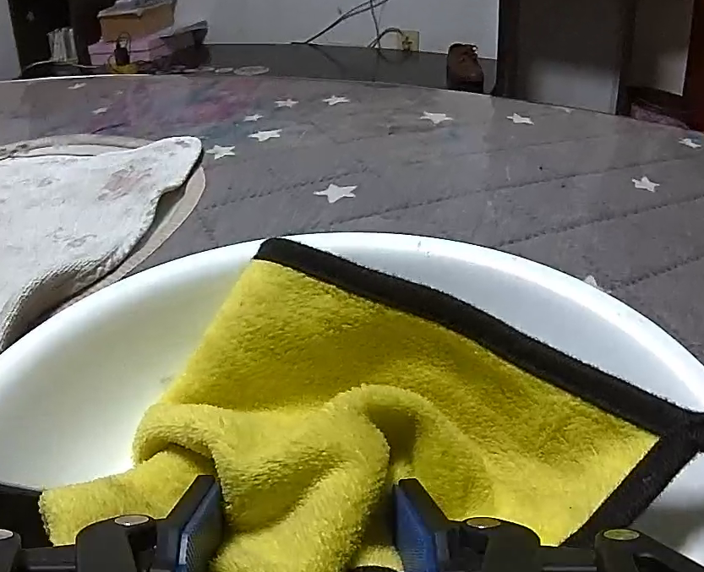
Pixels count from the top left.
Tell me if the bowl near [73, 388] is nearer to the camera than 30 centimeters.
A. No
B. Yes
B. Yes

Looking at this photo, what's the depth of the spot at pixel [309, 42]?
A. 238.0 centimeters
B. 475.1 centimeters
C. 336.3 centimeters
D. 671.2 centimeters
A. 238.0 centimeters

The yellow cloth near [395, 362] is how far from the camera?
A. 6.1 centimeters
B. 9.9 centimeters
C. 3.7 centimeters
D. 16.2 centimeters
D. 16.2 centimeters

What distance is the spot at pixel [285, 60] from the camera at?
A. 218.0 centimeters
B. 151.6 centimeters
A. 218.0 centimeters

